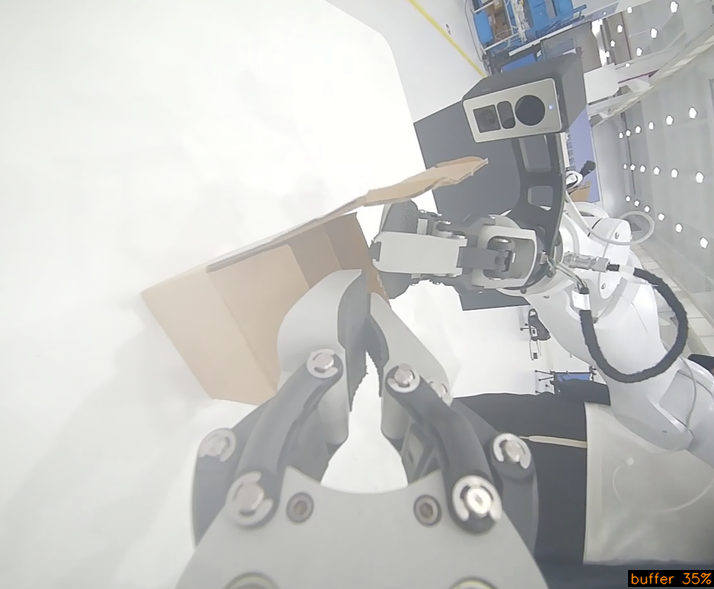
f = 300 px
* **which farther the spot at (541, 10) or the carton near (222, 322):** the spot at (541, 10)
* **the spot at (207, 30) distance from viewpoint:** 0.230 m
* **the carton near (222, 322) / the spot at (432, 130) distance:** 1.138 m
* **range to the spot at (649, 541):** 0.438 m
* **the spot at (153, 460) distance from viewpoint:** 0.167 m
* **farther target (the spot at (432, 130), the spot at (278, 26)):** the spot at (432, 130)
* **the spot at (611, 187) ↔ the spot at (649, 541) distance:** 7.602 m
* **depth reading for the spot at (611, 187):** 5.798 m
